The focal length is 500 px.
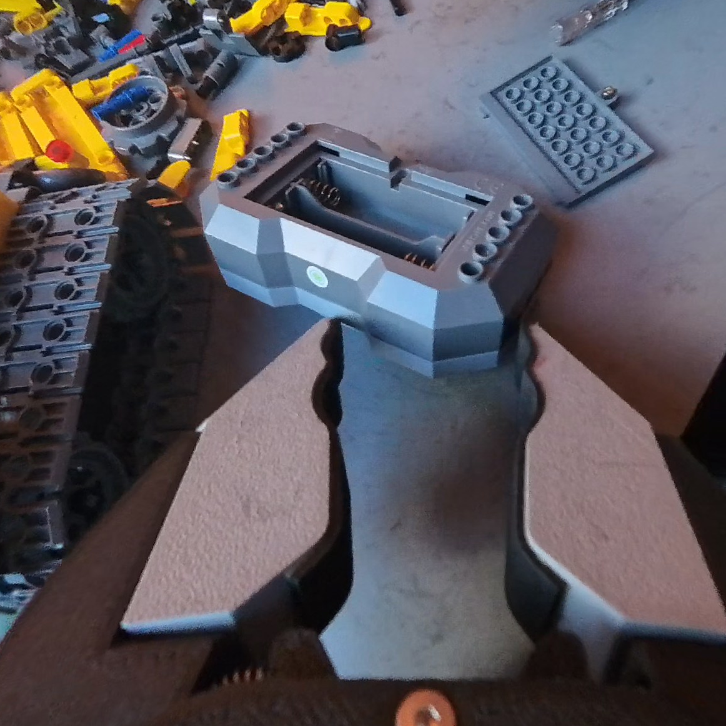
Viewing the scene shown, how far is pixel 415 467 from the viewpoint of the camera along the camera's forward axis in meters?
0.155

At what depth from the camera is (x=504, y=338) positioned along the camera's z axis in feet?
0.430

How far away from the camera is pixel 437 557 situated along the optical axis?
143 mm

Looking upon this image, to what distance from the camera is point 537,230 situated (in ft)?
0.456

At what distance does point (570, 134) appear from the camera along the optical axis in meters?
0.178

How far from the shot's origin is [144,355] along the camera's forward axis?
18.3 centimetres

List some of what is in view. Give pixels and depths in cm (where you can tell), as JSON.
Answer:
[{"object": "grey battery box", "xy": [377, 239]}, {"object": "counter", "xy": [643, 291], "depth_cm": 15.3}]

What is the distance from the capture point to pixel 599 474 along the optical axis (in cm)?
7.8

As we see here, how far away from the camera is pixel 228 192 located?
158 mm

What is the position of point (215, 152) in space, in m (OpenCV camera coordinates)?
(-0.060, -0.090, 0.230)

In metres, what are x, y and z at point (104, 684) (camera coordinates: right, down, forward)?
(-0.028, 0.036, 0.061)
